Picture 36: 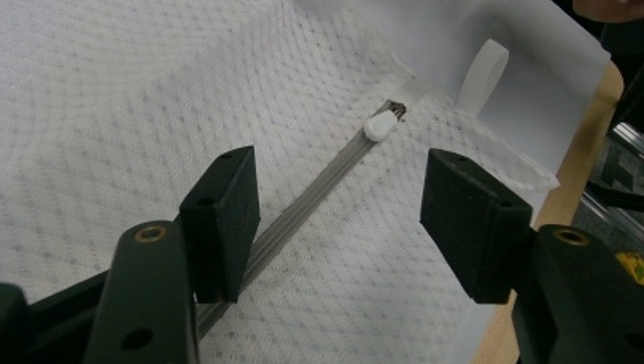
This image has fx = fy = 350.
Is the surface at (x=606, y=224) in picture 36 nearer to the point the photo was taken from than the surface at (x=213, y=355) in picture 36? No.
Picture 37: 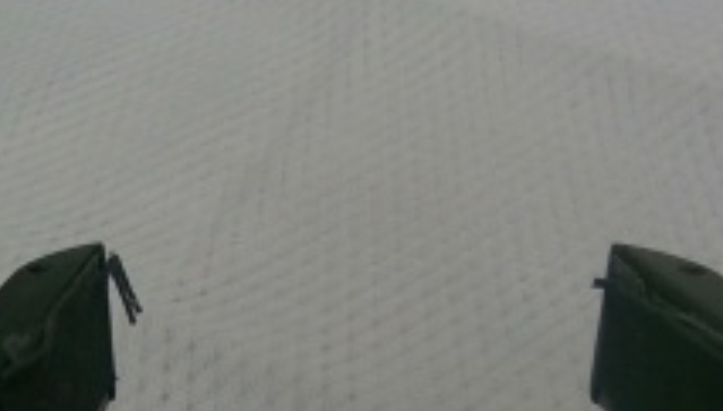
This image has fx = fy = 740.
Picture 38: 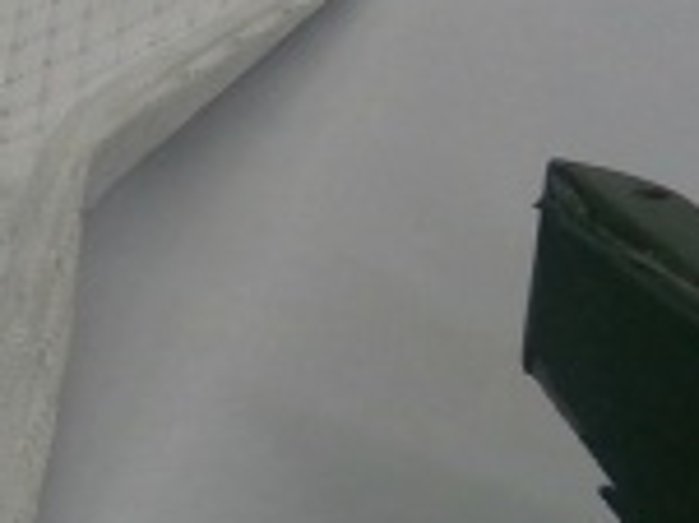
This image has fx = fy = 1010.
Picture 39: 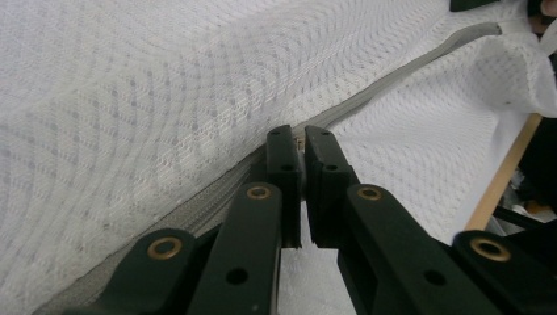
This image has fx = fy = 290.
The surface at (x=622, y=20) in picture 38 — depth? Depth: 195mm.
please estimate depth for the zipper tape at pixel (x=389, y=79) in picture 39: Depth: 183mm.
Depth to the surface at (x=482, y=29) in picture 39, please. Around 228mm.
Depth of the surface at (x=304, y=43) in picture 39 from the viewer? It's 160mm away.
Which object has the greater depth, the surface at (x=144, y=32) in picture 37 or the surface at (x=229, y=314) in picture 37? It would be the surface at (x=144, y=32) in picture 37.
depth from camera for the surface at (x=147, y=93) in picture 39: Estimated at 117mm.
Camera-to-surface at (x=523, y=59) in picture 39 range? Somewhere near 199mm.
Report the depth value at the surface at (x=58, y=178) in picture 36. Estimated at 120mm.
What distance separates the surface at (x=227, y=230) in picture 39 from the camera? I'd estimate 63mm.
